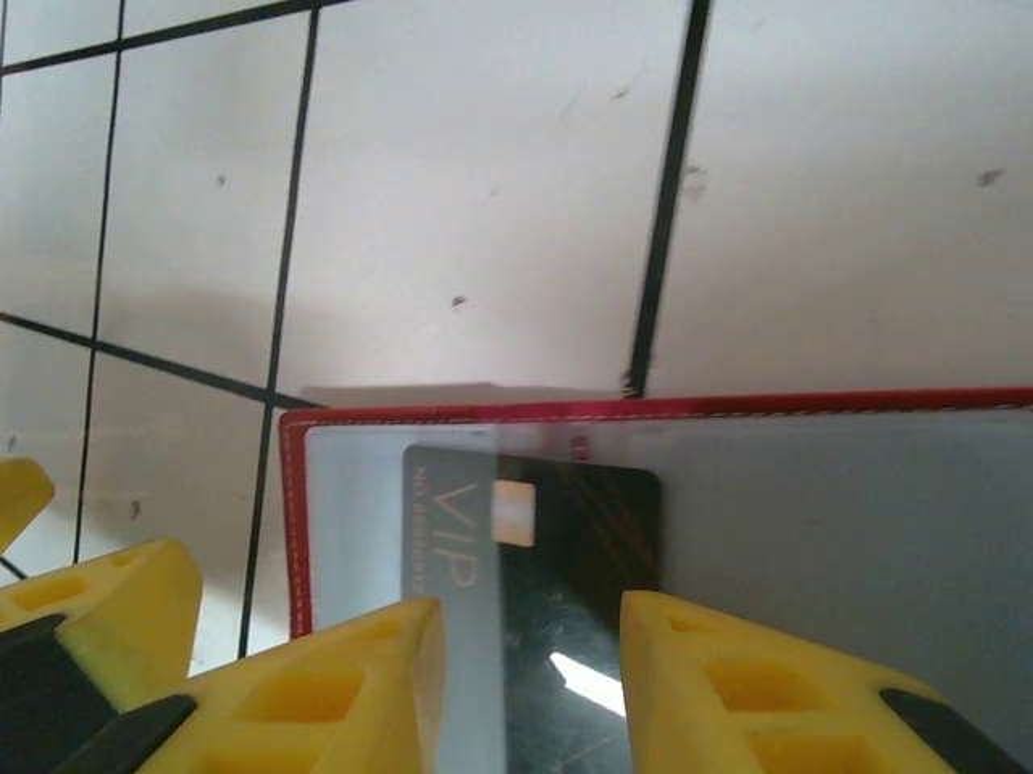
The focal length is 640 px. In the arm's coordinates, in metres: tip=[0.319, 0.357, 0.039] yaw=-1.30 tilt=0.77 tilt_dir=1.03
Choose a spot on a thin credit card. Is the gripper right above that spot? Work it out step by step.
Thin credit card: pixel (528, 547)
Spot straight below the gripper: (585, 602)
Gap right in the image ≈ -0.011 m
Gap up in the image ≈ 0.008 m
Image right, in the arm's axes = (cos(yaw), sin(yaw)) = (cos(-1.30), sin(-1.30)) = (0.267, -0.964)
Image up, in the arm's axes = (-sin(yaw), cos(yaw)) = (0.964, 0.267)
Move = gap right × image right + gap up × image up = -0.011 × (0.267, -0.964) + 0.008 × (0.964, 0.267) = (0.005, 0.013) m
New position = tip + move = (0.319, 0.357) + (0.005, 0.013) = (0.324, 0.370) m
Distance to move = √(0.005² + 0.013²) = 0.014 m
Lined up (within 0.02 m)? 0.014 < 0.02, so yes
